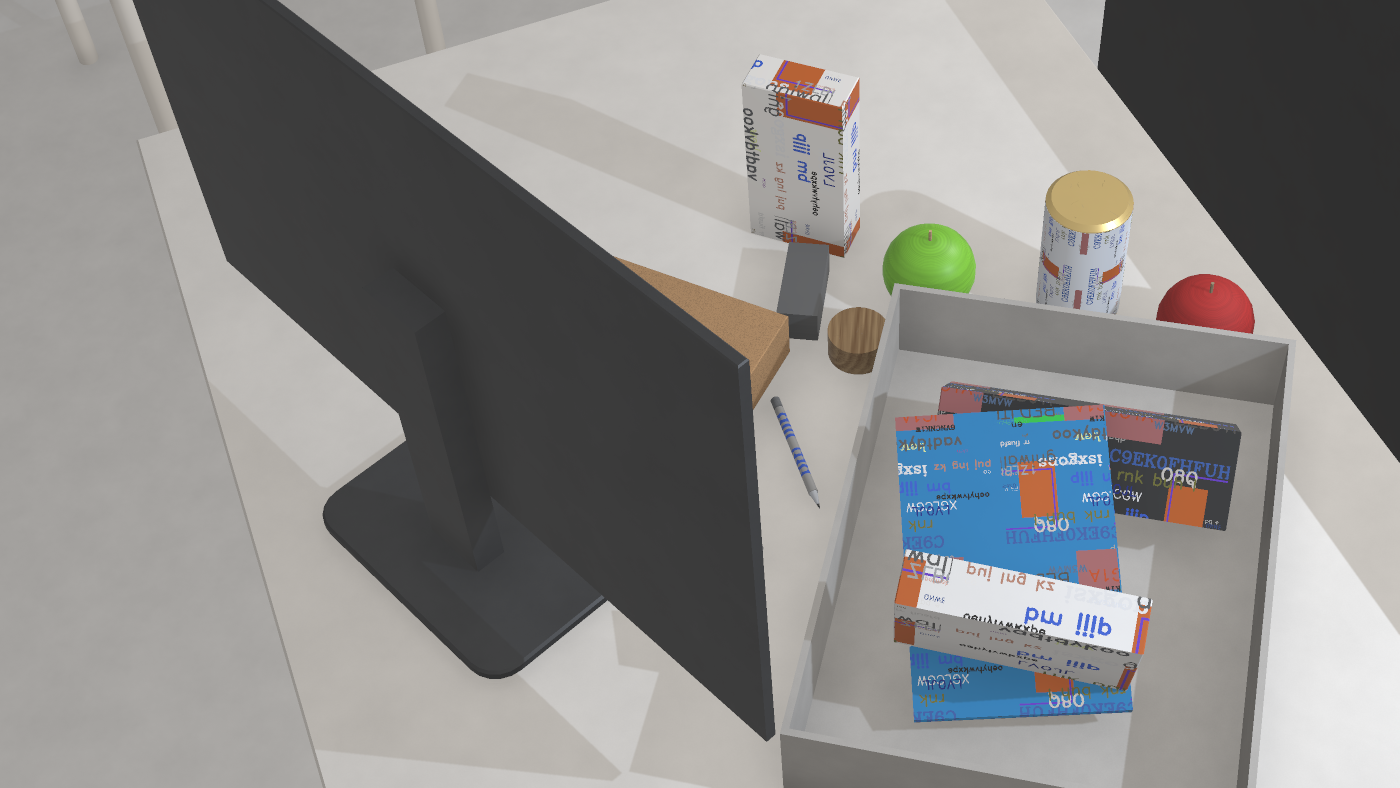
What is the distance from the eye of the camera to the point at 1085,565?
1.385 meters

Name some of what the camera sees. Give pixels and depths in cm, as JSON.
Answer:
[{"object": "monitor", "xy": [481, 363], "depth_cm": 129.7}, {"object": "box", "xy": [1020, 620], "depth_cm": 128.7}]

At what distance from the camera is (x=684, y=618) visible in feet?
4.227

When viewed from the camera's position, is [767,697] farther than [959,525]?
No

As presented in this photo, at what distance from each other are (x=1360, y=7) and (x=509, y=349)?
2.819ft

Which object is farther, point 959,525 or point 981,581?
point 959,525

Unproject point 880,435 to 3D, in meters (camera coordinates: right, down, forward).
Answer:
(0.138, 0.032, 1.550)

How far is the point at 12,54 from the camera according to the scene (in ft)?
9.643

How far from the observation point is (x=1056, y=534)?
1393 millimetres

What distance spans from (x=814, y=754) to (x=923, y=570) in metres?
0.141

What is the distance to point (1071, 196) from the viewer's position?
1532 millimetres

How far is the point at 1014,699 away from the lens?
1.364 meters

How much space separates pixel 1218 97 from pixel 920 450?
0.742m

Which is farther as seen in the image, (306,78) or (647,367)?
(306,78)

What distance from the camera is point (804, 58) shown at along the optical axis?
1.829 metres

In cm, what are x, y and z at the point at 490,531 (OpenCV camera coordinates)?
(-15.2, 10.0, 146.7)

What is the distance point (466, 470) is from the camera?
1.402 meters

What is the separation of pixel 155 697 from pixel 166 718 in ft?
0.105
